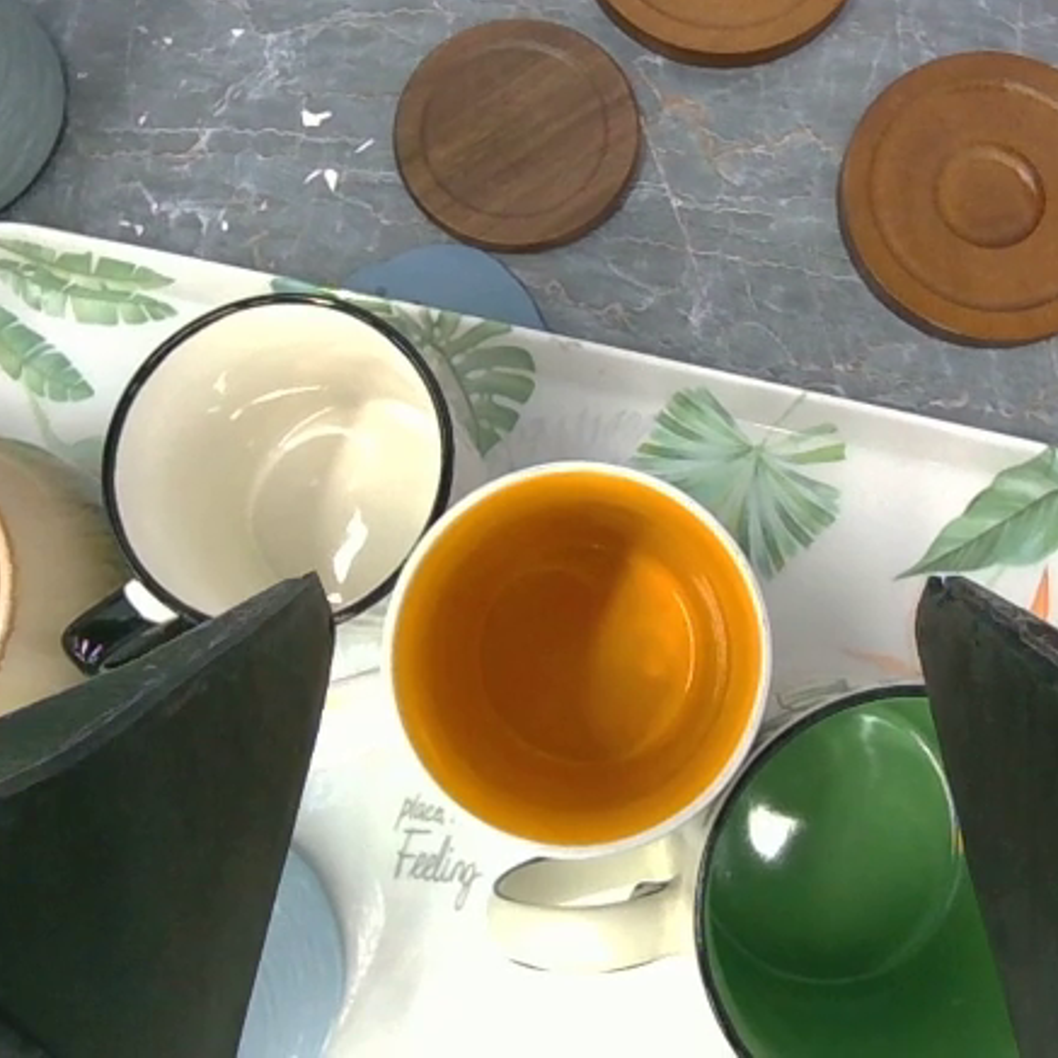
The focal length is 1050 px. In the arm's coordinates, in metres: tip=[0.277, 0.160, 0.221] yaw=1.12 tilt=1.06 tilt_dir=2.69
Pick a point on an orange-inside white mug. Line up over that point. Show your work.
Orange-inside white mug: pixel (579, 696)
Going straight down, the gripper lands at: (623, 637)
Offset right in the image ~ -0.015 m
Offset up in the image ~ -0.018 m
Image right, in the arm's axes = (cos(yaw), sin(yaw)) = (cos(1.12), sin(1.12)) = (0.436, 0.900)
Image up, in the arm's axes = (-sin(yaw), cos(yaw)) = (-0.900, 0.436)
Move = offset right * image right + offset up * image up = -0.015 * (0.436, 0.900) + (-0.018) * (-0.900, 0.436) = (0.010, -0.021) m
Goal = tip + move = (0.277, 0.160) + (0.010, -0.021) = (0.287, 0.139) m
Distance to move = sqrt(0.010**2 + (-0.021)**2) = 0.023 m
Already lined up (within 0.02 m)? 0.023 >= 0.02, so no
